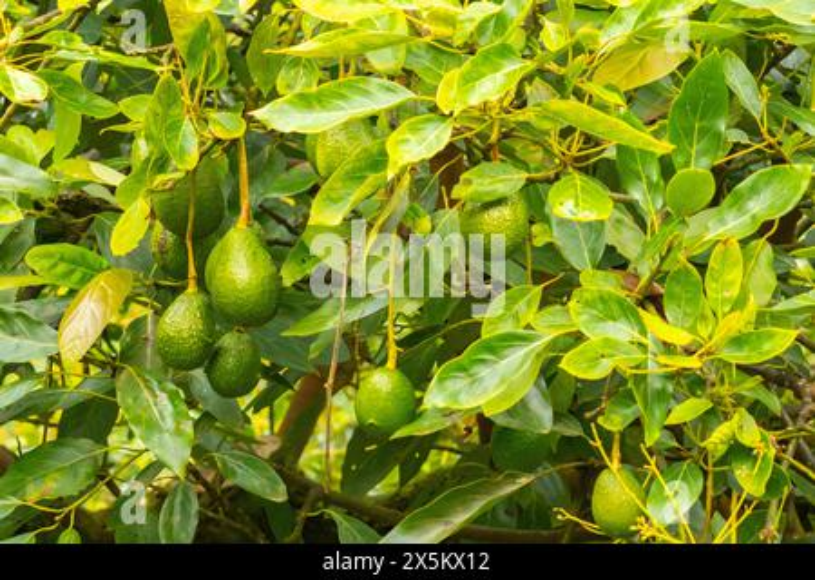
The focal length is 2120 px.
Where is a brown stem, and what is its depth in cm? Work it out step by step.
Pixel: (243, 185)
Opposite edges: (241, 138), (245, 227)
Size in pixels = sqrt((245 - 241)^2 + (227 - 138)^2) = 89 px
Real size ≈ 9.5 cm
Distance = focal length * real size / size in pixels = 2120 * 9.5 / 89 = 226.3 cm
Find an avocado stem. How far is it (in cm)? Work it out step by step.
Pixel: (189, 234)
Opposite edges: (191, 289), (192, 169)
Size in pixels = sqrt((192 - 191)^2 + (289 - 169)^2) = 120 px
Real size ≈ 13.0 cm
Distance = focal length * real size / size in pixels = 2120 * 13.0 / 120 = 229.7 cm
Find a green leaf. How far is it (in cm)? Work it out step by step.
Pixel: (332, 104)
Opposite edges: (258, 118), (410, 91)
Size in pixels = sqrt((410 - 258)^2 + (118 - 91)^2) = 154 px
Real size ≈ 14.9 cm
Distance = focal length * real size / size in pixels = 2120 * 14.9 / 154 = 205.1 cm
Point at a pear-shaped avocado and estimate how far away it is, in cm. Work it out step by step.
Pixel: (243, 278)
Opposite edges: (234, 227), (250, 325)
Size in pixels = sqrt((250 - 234)^2 + (325 - 227)^2) = 99 px
Real size ≈ 10.5 cm
Distance = focal length * real size / size in pixels = 2120 * 10.5 / 99 = 224.8 cm
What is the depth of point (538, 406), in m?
2.33
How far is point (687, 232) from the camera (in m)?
2.16
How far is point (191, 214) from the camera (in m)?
2.27
